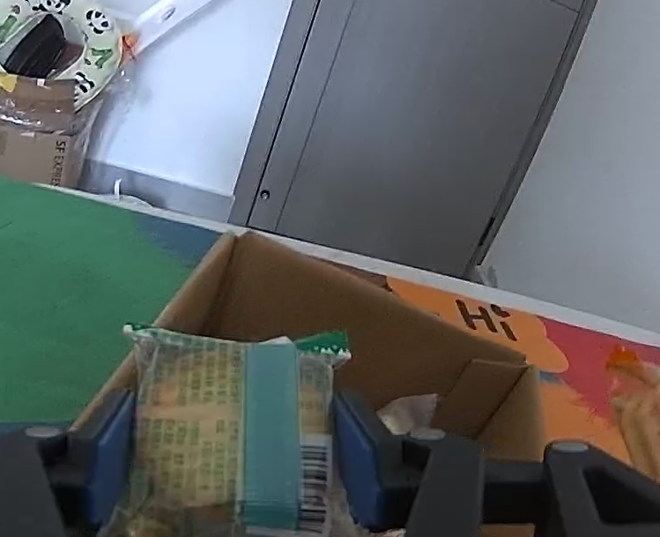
- Looking at this photo, what's the depth of the surface at [40, 18]? A rough figure will do. Tell me briefly.
- 134 cm from the camera.
- If I'm looking through this camera, how far away is the surface at [611, 478]? A rough figure will do. Tell me briefly.
- Somewhere near 9 cm.
- Is the surface at [228, 474] nearer the camera than the surface at [370, 127] is? (yes/no)
- yes
- distance camera the surface at [28, 410]
A rough figure will do. Tell me briefly.
- The surface at [28, 410] sits about 29 cm away.
- quick q: the surface at [297, 119] farther from cam than the surface at [239, 241]? (yes/no)
- yes
- How far off is the surface at [239, 241] from the surface at [370, 127]? A rough figure will do. Tell me briefly.
- Roughly 172 cm.
